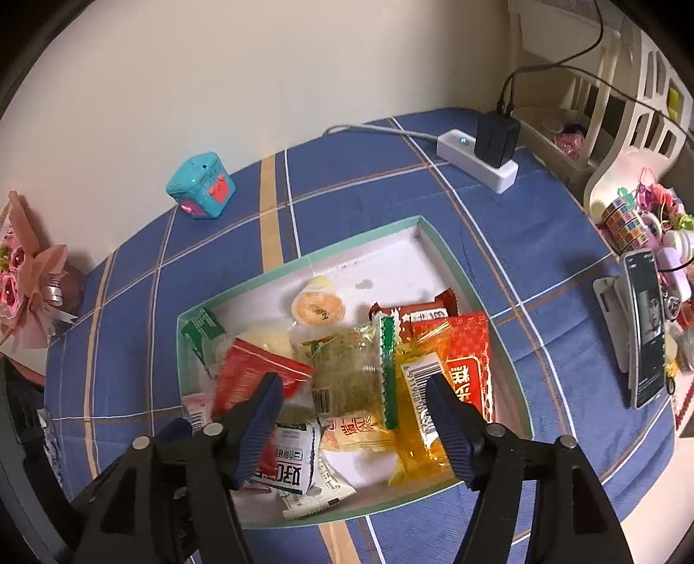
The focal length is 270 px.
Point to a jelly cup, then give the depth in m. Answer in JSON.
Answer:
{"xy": [319, 306], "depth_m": 0.231}

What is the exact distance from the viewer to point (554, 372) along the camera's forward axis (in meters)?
0.19

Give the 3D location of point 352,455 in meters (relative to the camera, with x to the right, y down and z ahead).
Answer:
(0.001, 0.126, 0.199)

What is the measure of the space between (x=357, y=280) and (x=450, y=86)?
0.43 meters

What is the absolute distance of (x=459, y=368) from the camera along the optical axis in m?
0.18

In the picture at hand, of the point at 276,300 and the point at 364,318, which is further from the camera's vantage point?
the point at 276,300

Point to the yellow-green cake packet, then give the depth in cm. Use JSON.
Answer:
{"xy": [347, 373], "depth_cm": 15.4}

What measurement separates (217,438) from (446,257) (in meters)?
0.23

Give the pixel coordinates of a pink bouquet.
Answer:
(26, 286)

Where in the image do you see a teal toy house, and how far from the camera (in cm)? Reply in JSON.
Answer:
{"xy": [202, 187], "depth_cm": 31.2}

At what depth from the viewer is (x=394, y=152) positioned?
13.58 inches

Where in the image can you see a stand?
(613, 322)

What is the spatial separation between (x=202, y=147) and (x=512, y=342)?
0.53m

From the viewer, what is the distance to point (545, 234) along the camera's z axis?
0.25 m

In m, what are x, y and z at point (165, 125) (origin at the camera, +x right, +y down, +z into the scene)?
(-0.308, -0.299, 0.285)

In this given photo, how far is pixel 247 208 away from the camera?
35.4 centimetres

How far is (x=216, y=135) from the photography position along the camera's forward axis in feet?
1.12

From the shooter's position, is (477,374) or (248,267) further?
(248,267)

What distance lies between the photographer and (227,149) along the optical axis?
37.3 cm

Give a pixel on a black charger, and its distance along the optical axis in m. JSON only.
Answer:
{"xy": [486, 150], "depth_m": 0.256}

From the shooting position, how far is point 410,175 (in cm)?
31.9

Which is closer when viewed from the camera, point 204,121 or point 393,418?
point 393,418

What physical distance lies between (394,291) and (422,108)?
389 mm
